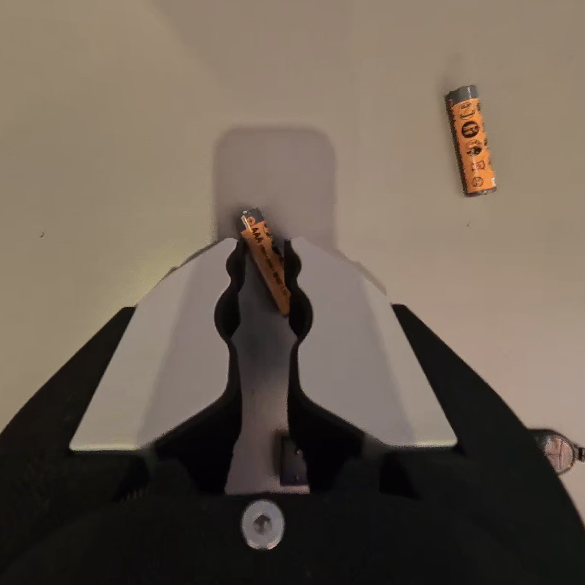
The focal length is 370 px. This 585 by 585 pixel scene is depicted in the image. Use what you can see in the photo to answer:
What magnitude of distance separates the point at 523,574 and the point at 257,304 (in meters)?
0.112

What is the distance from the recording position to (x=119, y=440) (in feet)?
0.213

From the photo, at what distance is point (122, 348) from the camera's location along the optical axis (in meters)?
0.082

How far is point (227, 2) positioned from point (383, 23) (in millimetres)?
64

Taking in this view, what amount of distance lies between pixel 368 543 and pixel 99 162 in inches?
5.61

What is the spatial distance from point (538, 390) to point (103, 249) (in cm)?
19.3

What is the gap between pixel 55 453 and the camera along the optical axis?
0.205 ft

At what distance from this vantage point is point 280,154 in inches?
5.70

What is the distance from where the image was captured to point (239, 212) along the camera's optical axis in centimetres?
14.4

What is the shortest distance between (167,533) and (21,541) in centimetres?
2.1

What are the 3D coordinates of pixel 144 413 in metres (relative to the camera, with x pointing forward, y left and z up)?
(0.070, 0.028, -0.022)

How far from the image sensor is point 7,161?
0.127 meters

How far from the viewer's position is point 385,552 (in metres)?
0.051

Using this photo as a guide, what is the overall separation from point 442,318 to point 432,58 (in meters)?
0.109

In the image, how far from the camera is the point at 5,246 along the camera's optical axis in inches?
5.12

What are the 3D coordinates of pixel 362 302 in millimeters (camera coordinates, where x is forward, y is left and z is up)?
(99, -18, -2)

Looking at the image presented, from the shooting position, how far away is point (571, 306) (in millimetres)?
174

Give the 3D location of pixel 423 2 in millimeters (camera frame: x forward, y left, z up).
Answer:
(148, -53, 120)
